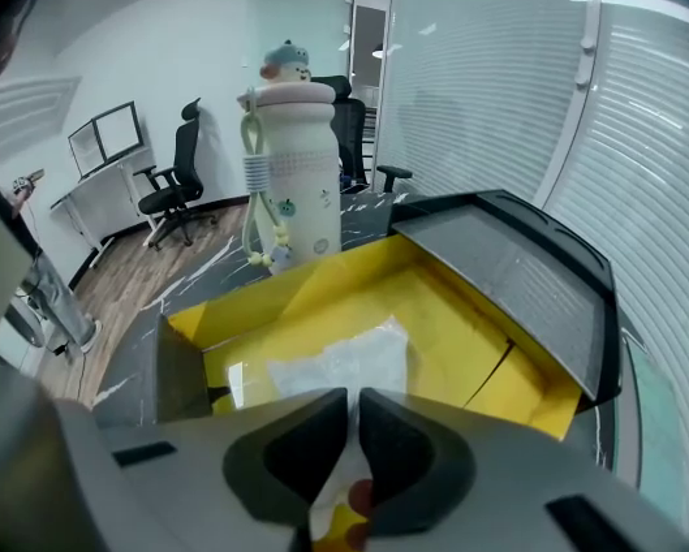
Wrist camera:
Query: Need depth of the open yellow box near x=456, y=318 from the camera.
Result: 16.2 centimetres
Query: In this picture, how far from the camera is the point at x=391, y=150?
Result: 102.1 centimetres
